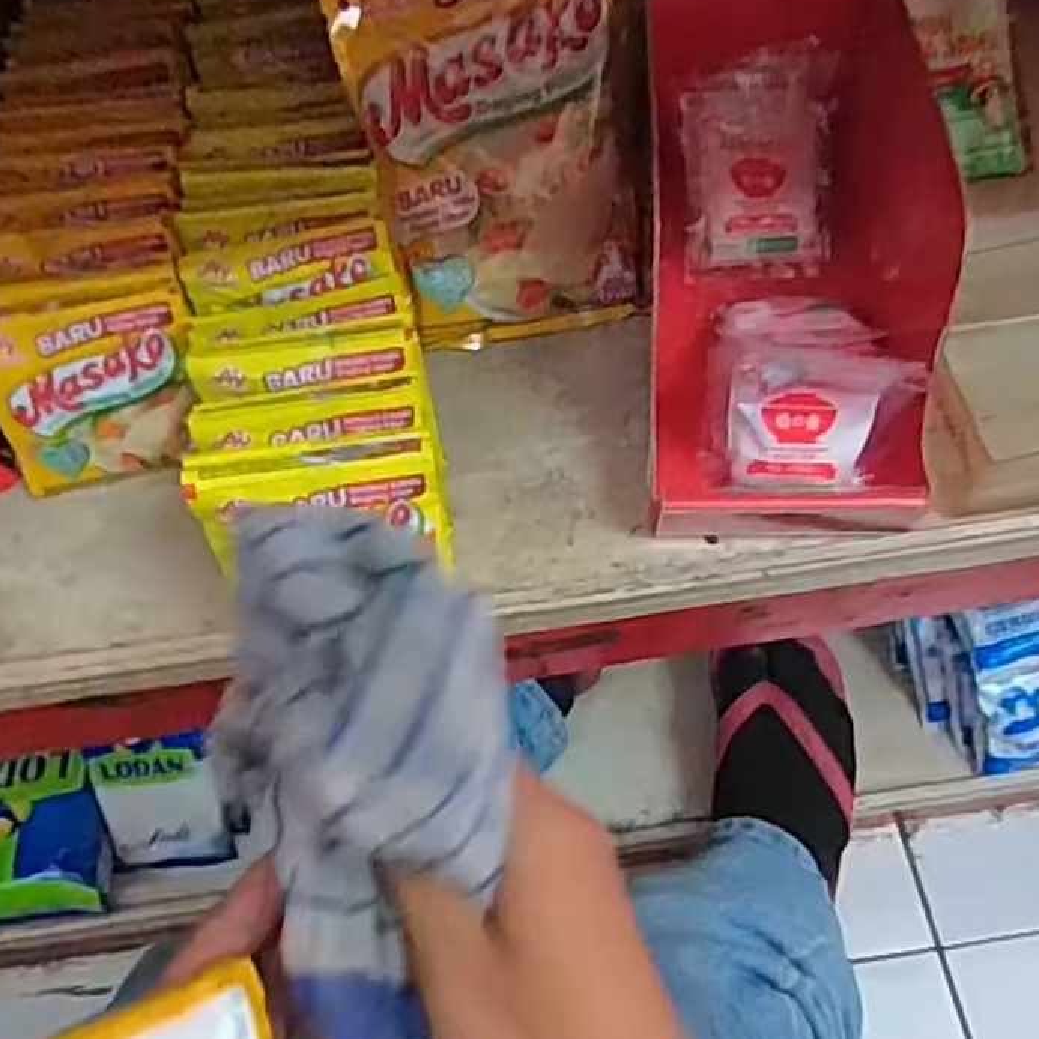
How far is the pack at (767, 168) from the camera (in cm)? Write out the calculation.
Edges: (761, 48), (759, 268)
Real size ≈ 10.7 cm
Size in pixels = √((761 - 759)² + (268 - 48)²) = 220 px
Focal length ≈ 980 px
Depth = focal length × real size / size in pixels = 980 × 10.7 / 220 = 47.7 cm
